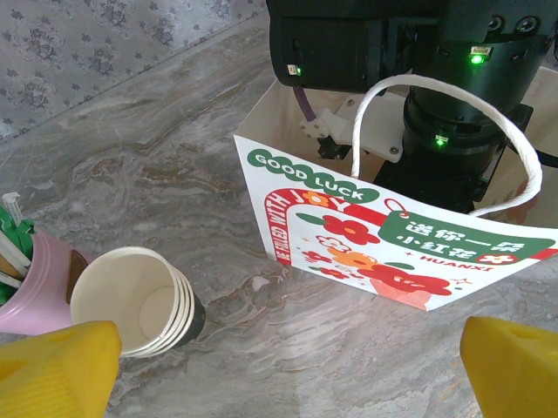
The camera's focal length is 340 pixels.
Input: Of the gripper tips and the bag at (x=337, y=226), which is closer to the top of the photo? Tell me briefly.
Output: The bag at (x=337, y=226) is closer to the top edge than the gripper tips.
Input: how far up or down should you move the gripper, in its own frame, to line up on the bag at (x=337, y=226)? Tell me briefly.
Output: It's 6.3 centimetres down in the gripper's frame.
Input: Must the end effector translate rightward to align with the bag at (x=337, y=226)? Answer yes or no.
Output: yes
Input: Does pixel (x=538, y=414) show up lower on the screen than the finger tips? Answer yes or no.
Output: Yes.
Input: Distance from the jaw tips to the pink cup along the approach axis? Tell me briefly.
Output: The pink cup: 17.4 centimetres.
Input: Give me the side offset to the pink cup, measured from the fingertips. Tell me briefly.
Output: Roughly 23.3 centimetres to the left for the pink cup.
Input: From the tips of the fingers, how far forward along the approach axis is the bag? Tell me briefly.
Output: 18.0 centimetres along the approach axis.
